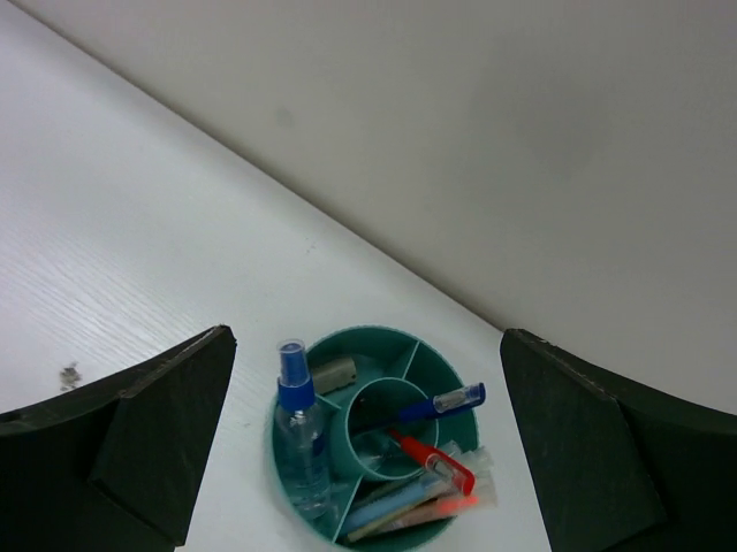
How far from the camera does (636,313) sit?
15.09 inches

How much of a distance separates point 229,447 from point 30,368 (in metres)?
0.16

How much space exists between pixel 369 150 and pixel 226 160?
16.7 centimetres

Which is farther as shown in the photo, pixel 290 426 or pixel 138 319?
pixel 138 319

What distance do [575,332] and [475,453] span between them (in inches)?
8.23

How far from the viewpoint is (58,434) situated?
0.221ft

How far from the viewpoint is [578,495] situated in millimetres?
95

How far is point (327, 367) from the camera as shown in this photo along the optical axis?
0.36 m

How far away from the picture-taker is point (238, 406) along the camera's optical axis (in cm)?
37.4

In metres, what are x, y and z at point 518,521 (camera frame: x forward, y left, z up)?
(0.402, -0.138, -0.222)

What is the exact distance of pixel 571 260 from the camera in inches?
14.73

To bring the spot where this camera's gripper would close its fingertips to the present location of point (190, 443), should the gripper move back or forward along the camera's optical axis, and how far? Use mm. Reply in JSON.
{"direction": "back", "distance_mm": 34}

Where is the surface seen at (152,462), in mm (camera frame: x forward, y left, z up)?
(96, 45, -40)

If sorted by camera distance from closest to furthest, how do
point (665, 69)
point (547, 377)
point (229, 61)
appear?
point (547, 377) → point (665, 69) → point (229, 61)

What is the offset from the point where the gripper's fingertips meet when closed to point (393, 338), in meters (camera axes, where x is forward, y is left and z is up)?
(0.201, -0.022, -0.029)

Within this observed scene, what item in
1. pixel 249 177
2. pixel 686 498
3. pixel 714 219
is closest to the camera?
pixel 686 498

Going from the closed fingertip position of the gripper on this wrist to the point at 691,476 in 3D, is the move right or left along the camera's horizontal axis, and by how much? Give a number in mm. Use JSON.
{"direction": "right", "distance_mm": 45}

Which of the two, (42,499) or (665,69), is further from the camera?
(665,69)

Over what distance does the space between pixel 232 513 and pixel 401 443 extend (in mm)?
149

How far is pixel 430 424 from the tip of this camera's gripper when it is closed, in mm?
173

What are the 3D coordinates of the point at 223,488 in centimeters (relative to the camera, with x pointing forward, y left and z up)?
(34.5, 10.8, -16.4)

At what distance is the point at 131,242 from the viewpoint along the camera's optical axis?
1.328 ft

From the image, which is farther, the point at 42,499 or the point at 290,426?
the point at 290,426

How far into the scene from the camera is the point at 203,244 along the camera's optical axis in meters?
0.42

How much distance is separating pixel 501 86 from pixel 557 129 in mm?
47

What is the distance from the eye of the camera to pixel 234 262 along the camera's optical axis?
425 mm

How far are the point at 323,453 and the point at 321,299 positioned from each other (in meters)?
0.17
